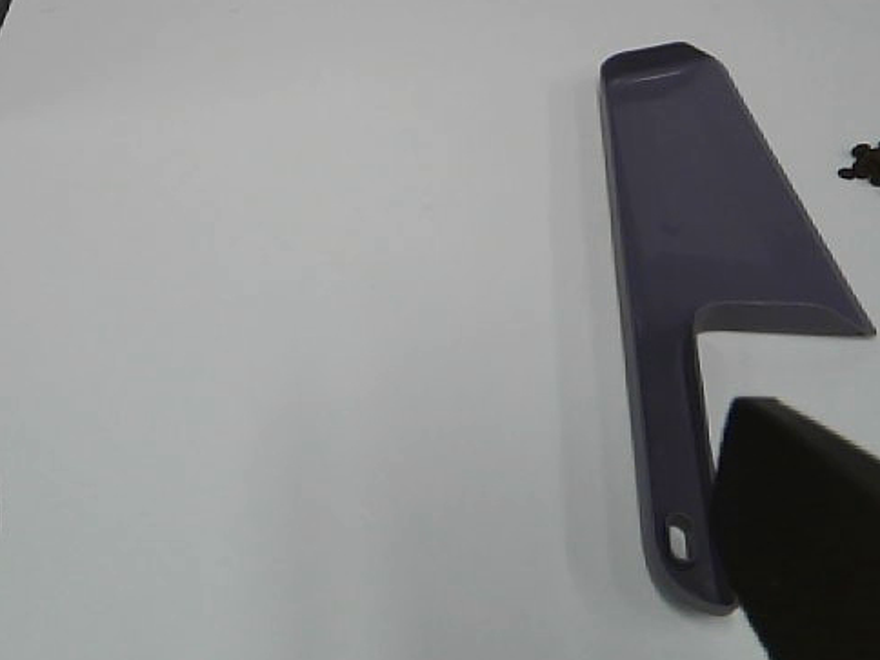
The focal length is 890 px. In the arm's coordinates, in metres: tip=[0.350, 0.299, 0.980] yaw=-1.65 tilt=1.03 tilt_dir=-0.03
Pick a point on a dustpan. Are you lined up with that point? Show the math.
Dustpan: pixel (706, 211)
Where the gripper would land, going straight down: below the image
Gap right in the image ≈ 0.170 m
Gap up in the image ≈ 0.250 m
Image right, in the arm's axes = (cos(yaw), sin(yaw)) = (cos(-1.65), sin(-1.65)) = (-0.079, -0.997)
Image up, in the arm's axes = (-sin(yaw), cos(yaw)) = (0.997, -0.079)
Move = gap right × image right + gap up × image up = 0.170 × (-0.079, -0.997) + 0.250 × (0.997, -0.079) = (0.236, -0.189) m
New position = tip + move = (0.350, 0.299) + (0.236, -0.189) = (0.586, 0.110) m
Distance to move = √(0.236² + (-0.189)²) = 0.302 m
Lined up (within 0.02 m)? 0.302 ≥ 0.02, so no
